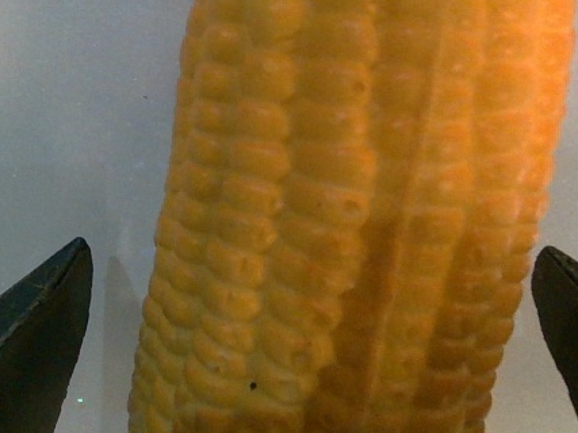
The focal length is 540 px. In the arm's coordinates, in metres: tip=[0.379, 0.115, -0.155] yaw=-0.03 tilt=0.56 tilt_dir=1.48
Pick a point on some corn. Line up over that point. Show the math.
Corn: at (375, 164)
Going straight down, the gripper lands at: (309, 263)
Offset right in the image ~ 0.001 m
Offset up in the image ~ 0.019 m
Image right, in the arm's axes = (cos(yaw), sin(yaw)) = (cos(-0.03), sin(-0.03)) = (1.000, -0.030)
Image up, in the arm's axes = (-sin(yaw), cos(yaw)) = (0.030, 1.000)
Move = offset right * image right + offset up * image up = 0.001 * (1.000, -0.030) + 0.019 * (0.030, 1.000) = (0.002, 0.019) m
Goal = tip + move = (0.379, 0.115) + (0.002, 0.019) = (0.381, 0.134) m
Distance to move = sqrt(0.002**2 + 0.019**2) = 0.019 m
Lined up before moving (within 0.02 m)? 0.019 < 0.02, so yes
